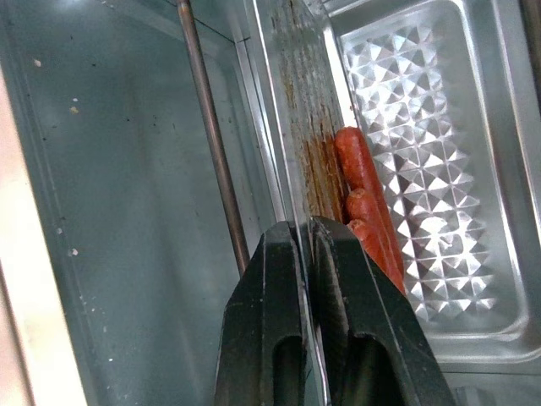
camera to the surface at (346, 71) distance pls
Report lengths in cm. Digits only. 23.5
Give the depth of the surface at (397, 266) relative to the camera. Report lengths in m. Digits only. 0.196
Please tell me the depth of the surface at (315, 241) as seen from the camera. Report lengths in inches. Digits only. 3.2
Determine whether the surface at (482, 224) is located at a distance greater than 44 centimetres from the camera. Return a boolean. False
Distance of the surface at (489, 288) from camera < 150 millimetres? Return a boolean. False
